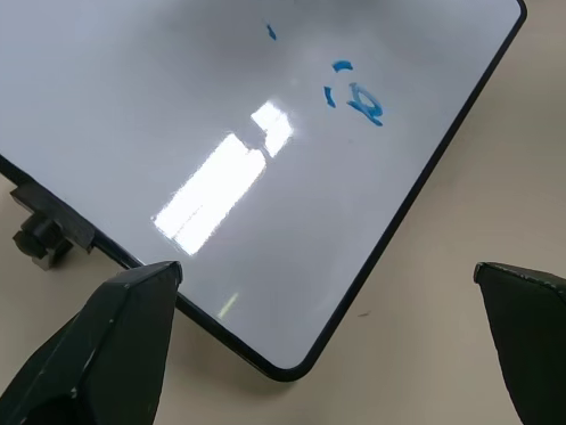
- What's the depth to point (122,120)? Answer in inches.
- approx. 6.6 in
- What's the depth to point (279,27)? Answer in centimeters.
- approx. 20.2 cm
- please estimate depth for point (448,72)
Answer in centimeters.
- approx. 23.2 cm
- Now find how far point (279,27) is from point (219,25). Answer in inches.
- approx. 1.1 in
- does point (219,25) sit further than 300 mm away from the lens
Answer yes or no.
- no
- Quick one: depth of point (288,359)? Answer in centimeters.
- approx. 16.3 cm
